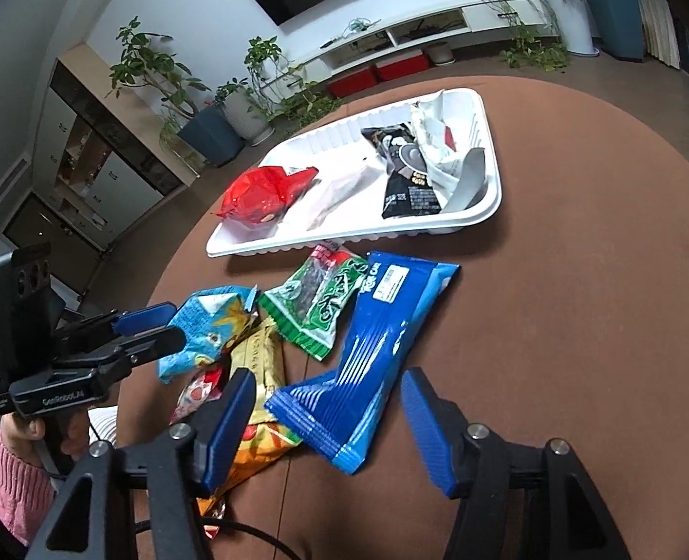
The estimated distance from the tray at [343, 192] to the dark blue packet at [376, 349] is 16.3 centimeters.
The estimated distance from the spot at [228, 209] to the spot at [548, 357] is 28.2 centimeters.
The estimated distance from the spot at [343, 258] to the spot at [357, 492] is 14.8 centimeters.
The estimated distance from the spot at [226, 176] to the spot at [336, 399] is 236.1 centimeters.
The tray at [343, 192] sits 26.6 centimeters from the camera.
